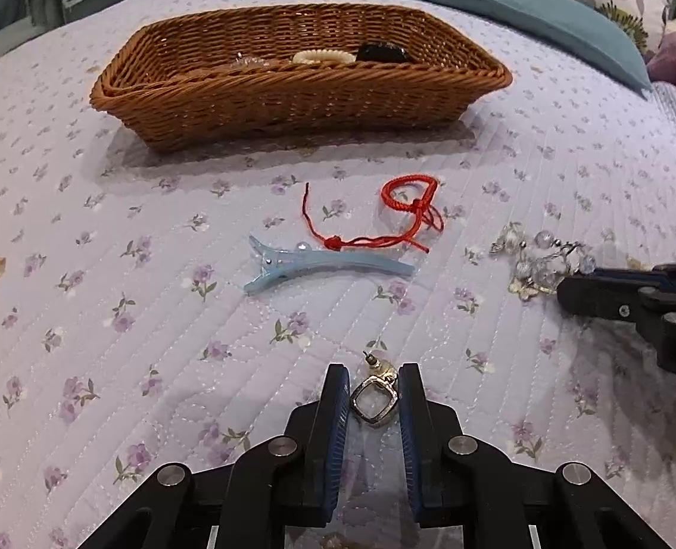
The estimated depth of the blue hair clip at 318,263 from the camera is 16.7 cm.
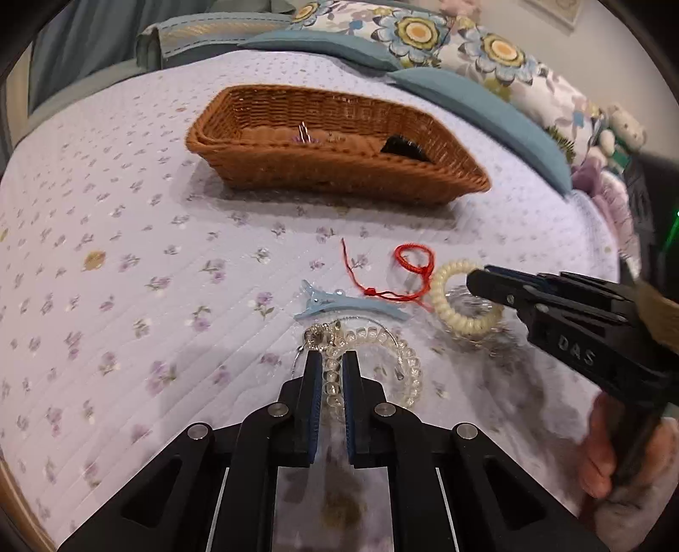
The estimated depth of the spot at 546,357 from the camera is 17.7 cm.
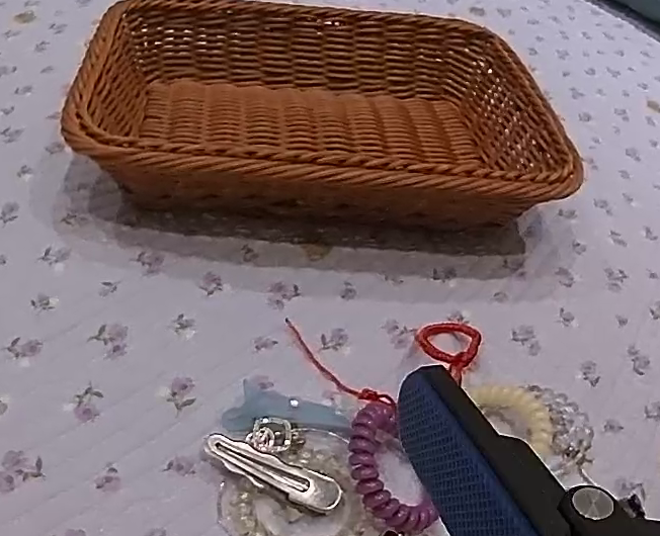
The estimated depth of the silver clip at 273,470 from the camera is 23.8 cm.
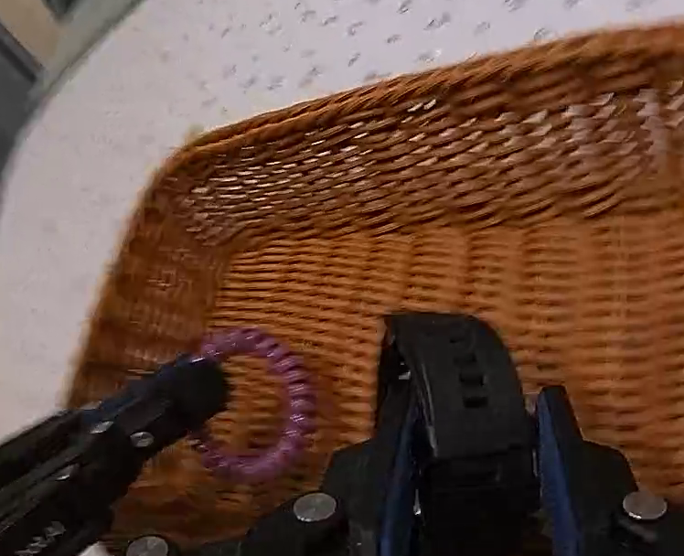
The estimated depth of the black watch at 457,380 from the camera is 11.6 cm.
